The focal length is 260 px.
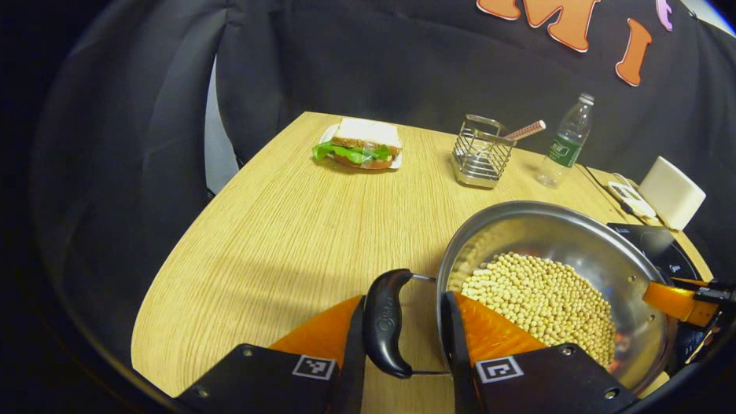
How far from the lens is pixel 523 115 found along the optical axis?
1.801 ft

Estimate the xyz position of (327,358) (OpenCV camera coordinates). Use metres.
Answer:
(-0.019, 0.071, 0.085)

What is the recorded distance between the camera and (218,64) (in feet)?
1.50

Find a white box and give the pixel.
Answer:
(673, 192)

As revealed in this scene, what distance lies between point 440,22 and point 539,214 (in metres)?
0.54

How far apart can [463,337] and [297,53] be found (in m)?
0.71

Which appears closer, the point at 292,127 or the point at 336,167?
the point at 336,167

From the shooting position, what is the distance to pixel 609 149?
540mm

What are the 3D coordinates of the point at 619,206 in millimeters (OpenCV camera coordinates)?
(589, 18, 372)

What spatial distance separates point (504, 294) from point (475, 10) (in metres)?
0.66

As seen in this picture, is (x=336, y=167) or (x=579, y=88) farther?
(x=579, y=88)

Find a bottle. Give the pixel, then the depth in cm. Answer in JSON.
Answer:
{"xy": [567, 138], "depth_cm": 34.1}

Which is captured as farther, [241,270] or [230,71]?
[230,71]

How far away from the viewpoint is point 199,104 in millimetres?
461

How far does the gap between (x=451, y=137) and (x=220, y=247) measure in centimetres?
51.5

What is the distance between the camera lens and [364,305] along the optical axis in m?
0.14

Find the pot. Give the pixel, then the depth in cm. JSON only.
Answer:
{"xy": [555, 283], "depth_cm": 20.6}

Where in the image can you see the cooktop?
(657,248)

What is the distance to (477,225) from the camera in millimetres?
203

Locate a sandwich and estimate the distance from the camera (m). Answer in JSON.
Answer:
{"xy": [362, 144], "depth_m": 0.338}

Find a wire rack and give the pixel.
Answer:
(483,152)

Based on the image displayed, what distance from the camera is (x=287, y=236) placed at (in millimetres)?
237

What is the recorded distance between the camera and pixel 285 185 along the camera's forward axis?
0.30m
